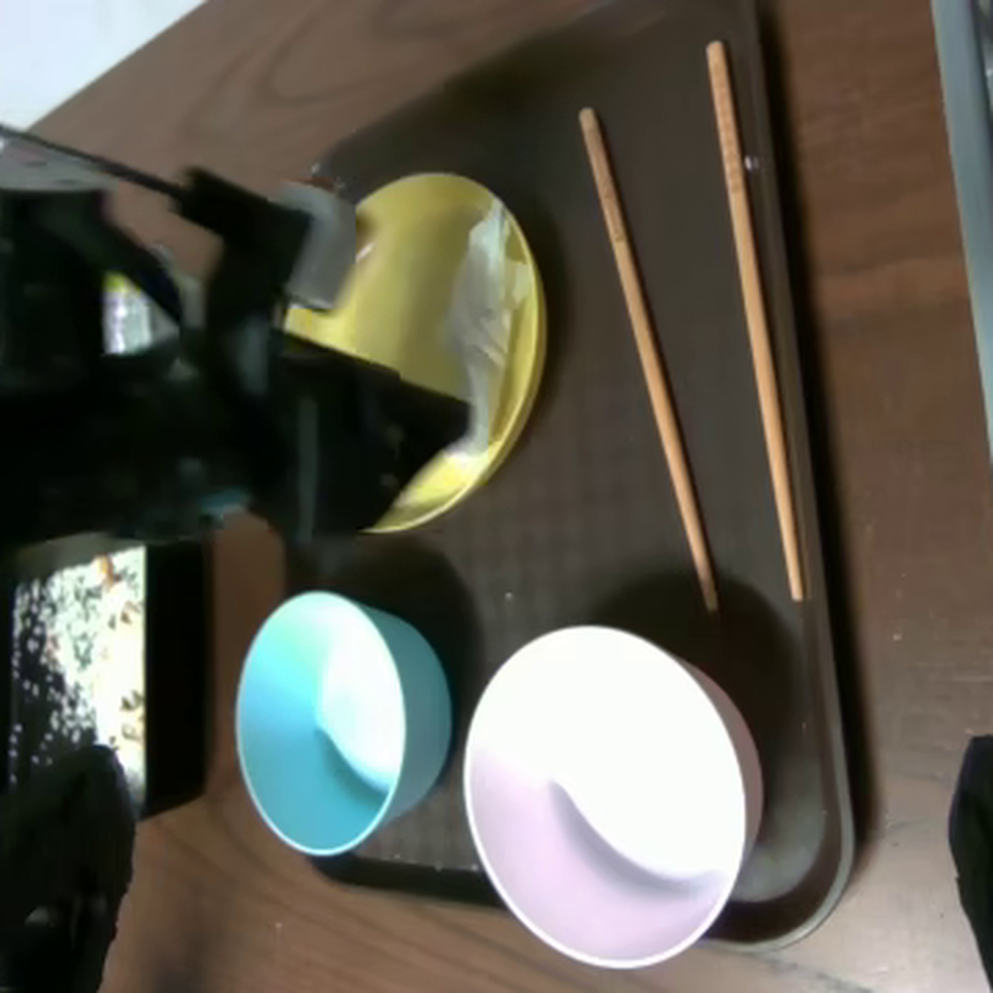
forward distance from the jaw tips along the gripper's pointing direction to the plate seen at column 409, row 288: 40.2 cm
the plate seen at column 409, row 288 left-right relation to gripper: left
